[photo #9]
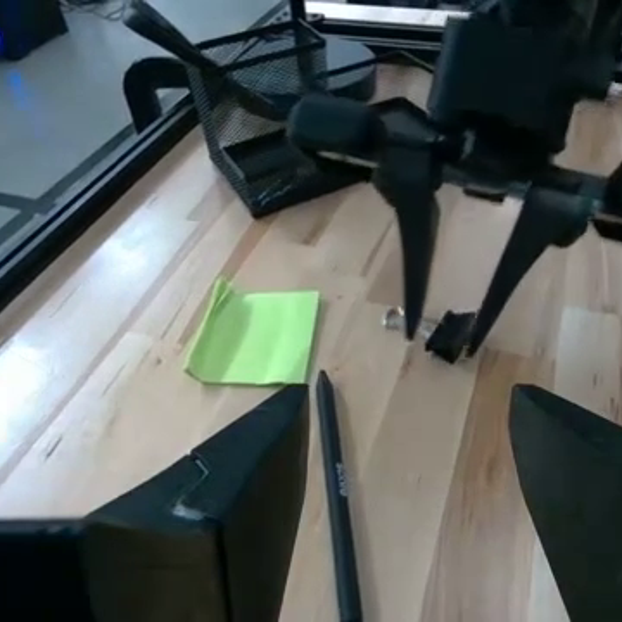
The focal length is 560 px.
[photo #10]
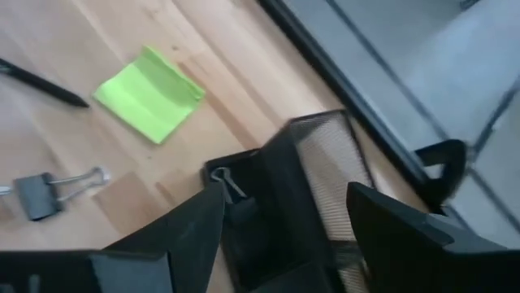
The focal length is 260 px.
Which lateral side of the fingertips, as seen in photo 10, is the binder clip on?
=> left
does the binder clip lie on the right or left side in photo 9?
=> right
